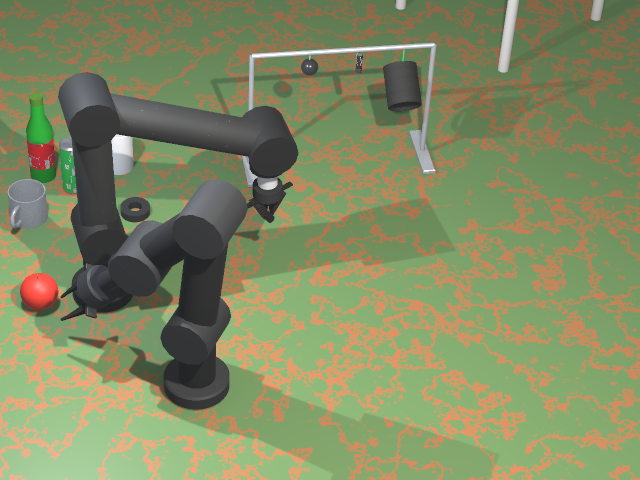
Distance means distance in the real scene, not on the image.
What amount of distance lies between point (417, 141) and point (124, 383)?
1.04 metres

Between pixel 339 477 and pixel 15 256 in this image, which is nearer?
pixel 339 477

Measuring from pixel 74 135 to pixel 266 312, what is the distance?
0.62 metres

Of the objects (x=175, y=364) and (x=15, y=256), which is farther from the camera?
(x=15, y=256)

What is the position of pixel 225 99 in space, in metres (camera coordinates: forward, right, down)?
(3.959, -0.239, -0.355)

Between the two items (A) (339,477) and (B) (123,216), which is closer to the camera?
(A) (339,477)

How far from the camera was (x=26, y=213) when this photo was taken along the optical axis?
3.53 meters

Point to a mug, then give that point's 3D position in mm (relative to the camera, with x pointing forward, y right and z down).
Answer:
(402,86), at (3620, 191, -355)

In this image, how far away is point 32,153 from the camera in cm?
363.0

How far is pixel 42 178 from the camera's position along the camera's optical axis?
3.67 m

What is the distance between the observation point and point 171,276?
3.47 meters

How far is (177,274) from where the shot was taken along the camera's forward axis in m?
3.47

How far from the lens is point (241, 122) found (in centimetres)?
321.2

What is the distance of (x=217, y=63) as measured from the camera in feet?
13.36

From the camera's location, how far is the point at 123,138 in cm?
365.1

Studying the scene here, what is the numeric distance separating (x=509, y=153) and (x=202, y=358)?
1130 millimetres

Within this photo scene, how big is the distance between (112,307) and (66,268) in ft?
0.58

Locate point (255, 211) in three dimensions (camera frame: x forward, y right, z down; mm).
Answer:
(3642, -150, -66)
